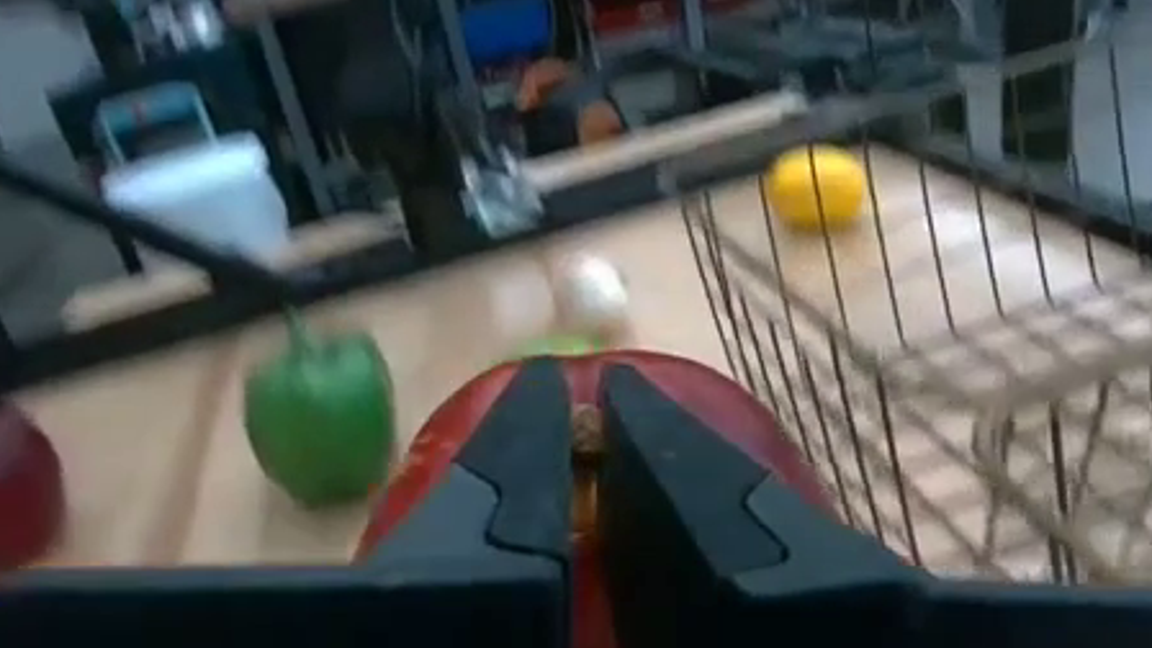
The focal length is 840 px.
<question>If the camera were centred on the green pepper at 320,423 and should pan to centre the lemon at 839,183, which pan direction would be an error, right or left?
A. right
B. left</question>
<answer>B.</answer>
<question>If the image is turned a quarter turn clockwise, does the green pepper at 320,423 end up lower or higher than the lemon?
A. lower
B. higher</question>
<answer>B.</answer>
